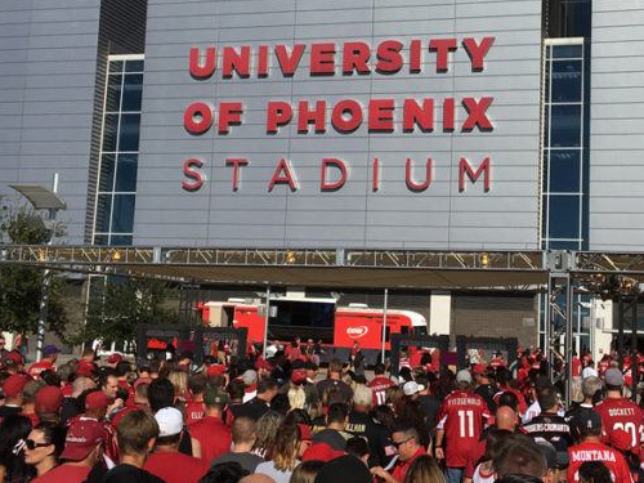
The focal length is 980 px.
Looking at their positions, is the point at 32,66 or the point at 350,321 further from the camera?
the point at 32,66

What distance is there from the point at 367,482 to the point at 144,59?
150 feet

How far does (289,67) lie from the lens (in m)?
45.1

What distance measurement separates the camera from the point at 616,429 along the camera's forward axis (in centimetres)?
996

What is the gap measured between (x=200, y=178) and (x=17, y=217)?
8.73 m

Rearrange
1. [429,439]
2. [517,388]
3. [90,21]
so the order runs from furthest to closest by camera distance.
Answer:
[90,21] > [517,388] > [429,439]

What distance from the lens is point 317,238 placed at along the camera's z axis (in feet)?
144

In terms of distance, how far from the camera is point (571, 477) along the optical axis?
7789 mm

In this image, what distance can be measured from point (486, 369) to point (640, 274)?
9.00 metres

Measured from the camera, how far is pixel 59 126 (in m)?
48.1

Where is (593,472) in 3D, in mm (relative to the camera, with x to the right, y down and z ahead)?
(2021, 1713, 7259)

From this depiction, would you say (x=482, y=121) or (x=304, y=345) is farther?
(x=482, y=121)

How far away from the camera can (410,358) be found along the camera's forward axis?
2744 centimetres

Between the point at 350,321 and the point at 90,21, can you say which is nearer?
the point at 350,321

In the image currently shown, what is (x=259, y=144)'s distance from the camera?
149ft

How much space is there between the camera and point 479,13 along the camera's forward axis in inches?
1658

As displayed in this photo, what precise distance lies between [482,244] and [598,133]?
6.89 metres

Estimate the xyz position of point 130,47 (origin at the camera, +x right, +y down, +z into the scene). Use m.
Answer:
(-9.82, -10.06, 50.70)

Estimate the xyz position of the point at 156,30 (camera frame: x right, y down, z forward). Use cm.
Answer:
(-798, -1025, 4745)

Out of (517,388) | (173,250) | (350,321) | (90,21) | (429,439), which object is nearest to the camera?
(429,439)

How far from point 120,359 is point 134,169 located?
1260 inches

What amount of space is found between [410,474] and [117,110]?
4547cm

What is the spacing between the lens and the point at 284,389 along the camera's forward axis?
13419 millimetres
